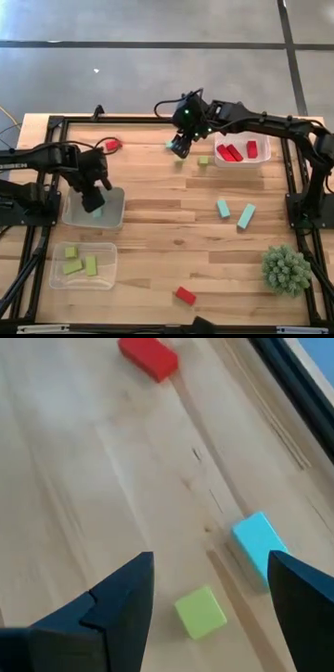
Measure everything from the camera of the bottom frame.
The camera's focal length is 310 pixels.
Query: depth from camera for the light blue block located at <260, 545>
Result: Depth: 257 mm.
Query: Tell me if the small yellow-green cube located at <200, 611> is wider than 40 mm.
Result: no
Query: Tell me how far into the scene the small yellow-green cube located at <200, 611> sits, measured from the camera.
Result: Around 229 mm.
